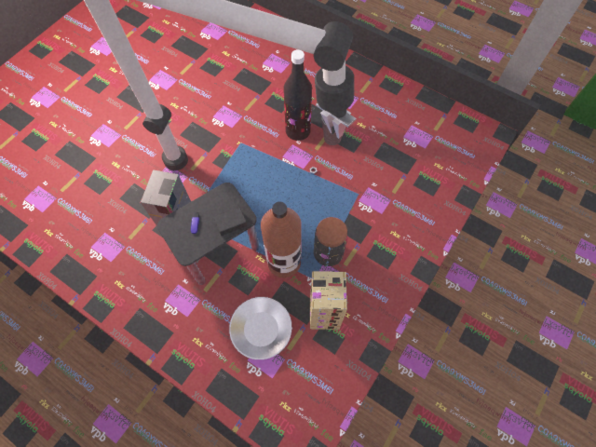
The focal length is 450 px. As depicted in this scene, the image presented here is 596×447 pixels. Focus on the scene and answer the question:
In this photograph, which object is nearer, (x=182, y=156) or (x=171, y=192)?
(x=171, y=192)

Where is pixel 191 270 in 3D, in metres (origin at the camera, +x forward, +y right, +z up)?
(1.053, -0.249, -0.110)

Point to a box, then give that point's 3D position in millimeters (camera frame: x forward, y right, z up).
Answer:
(328,300), at (939, 63, -160)

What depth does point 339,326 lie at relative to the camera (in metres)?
1.078

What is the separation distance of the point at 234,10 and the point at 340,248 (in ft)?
1.846

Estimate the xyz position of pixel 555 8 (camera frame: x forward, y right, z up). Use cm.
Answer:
(164.8, 94.0, 78.4)

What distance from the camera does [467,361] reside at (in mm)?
1697

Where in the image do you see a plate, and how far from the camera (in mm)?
(260,328), 1108 mm

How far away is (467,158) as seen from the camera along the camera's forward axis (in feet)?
4.326

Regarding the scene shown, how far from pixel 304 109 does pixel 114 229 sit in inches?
24.00

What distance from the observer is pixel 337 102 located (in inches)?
32.52

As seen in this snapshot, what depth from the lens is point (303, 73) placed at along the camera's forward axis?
113.4cm

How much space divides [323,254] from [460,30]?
1.899 meters

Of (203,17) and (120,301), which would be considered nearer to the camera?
(203,17)

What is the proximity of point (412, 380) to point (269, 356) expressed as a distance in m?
0.824

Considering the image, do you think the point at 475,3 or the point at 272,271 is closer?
the point at 272,271

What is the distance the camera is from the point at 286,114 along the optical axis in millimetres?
1262

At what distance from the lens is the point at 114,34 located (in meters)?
0.882

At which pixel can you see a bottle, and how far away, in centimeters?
(297, 100), 118.2 centimeters

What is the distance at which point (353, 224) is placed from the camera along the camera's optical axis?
1.230 m
